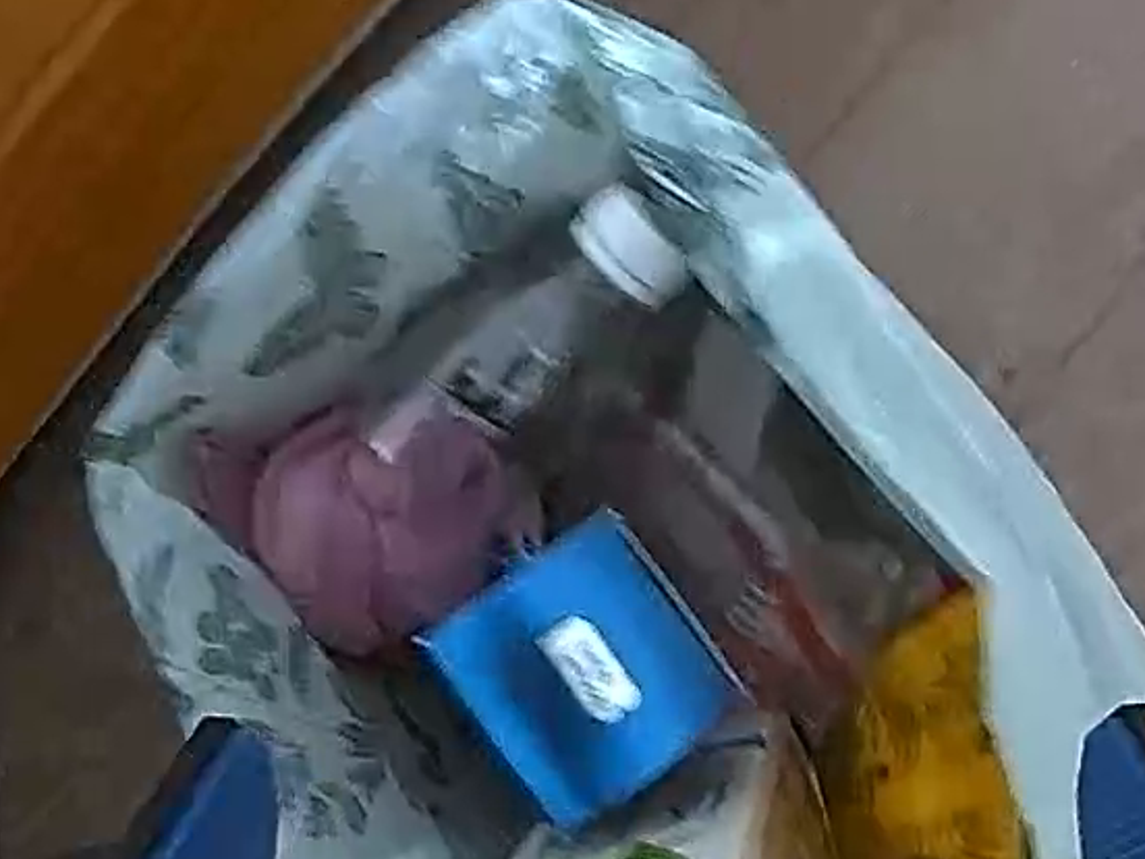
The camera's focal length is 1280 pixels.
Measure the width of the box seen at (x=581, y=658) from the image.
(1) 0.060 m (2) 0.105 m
(1)
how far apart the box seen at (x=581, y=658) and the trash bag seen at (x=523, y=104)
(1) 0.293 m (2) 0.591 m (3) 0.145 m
(3)
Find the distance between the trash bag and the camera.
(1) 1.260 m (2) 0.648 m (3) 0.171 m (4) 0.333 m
(4)
